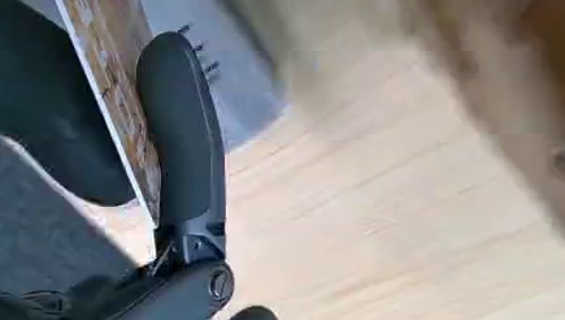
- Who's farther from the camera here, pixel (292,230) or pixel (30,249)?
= pixel (30,249)
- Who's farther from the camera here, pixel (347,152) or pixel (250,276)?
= pixel (250,276)
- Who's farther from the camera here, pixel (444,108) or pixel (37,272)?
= pixel (37,272)
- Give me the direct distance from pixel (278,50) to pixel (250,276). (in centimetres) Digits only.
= 12.3
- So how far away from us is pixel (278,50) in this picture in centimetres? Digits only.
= 21.7
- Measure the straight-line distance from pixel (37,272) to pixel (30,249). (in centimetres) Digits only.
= 8.6
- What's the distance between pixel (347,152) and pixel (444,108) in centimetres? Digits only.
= 4.2
